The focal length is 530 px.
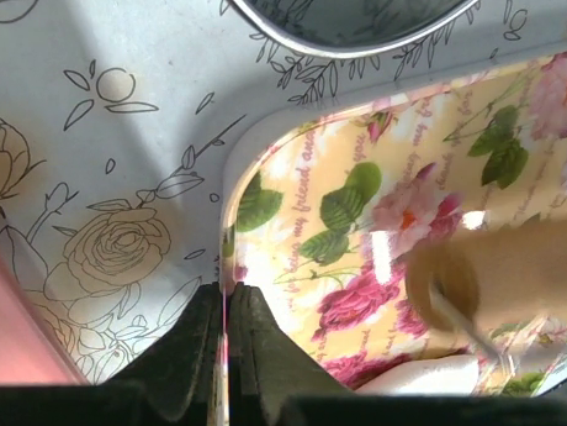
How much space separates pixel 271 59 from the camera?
11.8cm

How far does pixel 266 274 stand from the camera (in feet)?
0.527

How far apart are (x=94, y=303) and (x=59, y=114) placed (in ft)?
0.184

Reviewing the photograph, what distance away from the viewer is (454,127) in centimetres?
16.4

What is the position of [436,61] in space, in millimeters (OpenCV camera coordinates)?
(40, -40, 144)

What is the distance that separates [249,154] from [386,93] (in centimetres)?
3.8

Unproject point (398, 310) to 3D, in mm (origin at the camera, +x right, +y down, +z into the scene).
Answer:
(45, 39, 213)

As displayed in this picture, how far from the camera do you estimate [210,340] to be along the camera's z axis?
0.321ft

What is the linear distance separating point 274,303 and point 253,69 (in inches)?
3.19

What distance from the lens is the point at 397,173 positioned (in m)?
0.163

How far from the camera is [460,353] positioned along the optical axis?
26.9cm

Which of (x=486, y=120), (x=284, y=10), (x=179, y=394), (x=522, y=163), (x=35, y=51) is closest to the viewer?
(x=179, y=394)

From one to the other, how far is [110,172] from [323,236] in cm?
7.2

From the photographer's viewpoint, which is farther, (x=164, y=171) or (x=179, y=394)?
(x=164, y=171)

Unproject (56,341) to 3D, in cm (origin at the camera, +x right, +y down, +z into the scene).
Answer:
(-5.9, 3.3, 13.2)

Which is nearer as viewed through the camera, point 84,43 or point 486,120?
point 84,43

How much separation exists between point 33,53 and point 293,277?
10.2cm

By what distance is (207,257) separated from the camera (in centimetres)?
14.7

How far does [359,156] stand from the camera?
0.150 meters

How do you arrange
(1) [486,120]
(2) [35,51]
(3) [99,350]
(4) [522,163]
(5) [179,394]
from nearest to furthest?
(5) [179,394] → (2) [35,51] → (3) [99,350] → (1) [486,120] → (4) [522,163]

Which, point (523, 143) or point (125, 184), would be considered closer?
point (125, 184)

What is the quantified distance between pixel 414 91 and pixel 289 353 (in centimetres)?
7.8

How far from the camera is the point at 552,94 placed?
178mm
